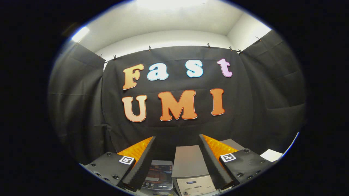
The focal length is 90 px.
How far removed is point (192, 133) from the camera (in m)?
0.669

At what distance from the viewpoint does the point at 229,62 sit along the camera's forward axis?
82.4 cm

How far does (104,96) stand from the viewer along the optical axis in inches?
27.29

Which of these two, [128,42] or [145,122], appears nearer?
[145,122]

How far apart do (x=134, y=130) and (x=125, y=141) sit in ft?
0.623

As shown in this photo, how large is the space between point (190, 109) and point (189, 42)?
1.028 m

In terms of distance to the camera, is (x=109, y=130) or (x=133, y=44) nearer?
(x=109, y=130)

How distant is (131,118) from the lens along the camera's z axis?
0.673 m

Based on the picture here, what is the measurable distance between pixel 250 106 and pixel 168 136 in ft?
3.101

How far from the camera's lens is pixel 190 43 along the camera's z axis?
95.3cm

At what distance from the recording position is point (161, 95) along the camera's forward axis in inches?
27.97

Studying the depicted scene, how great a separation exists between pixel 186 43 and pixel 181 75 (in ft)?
2.234

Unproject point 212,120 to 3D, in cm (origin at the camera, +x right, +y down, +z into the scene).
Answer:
(30.8, 20.8, 69.3)

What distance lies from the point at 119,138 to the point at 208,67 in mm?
1212

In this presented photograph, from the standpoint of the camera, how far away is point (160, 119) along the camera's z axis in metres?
0.681

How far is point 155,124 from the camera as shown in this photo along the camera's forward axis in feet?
2.208

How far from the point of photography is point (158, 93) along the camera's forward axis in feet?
2.347

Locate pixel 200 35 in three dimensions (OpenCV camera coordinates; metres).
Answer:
(0.391, -1.224, 1.028)

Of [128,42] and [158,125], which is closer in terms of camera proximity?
[158,125]

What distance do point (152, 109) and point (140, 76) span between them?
37.6 centimetres

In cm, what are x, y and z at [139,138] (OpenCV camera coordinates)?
(-32.9, 38.9, 64.7)
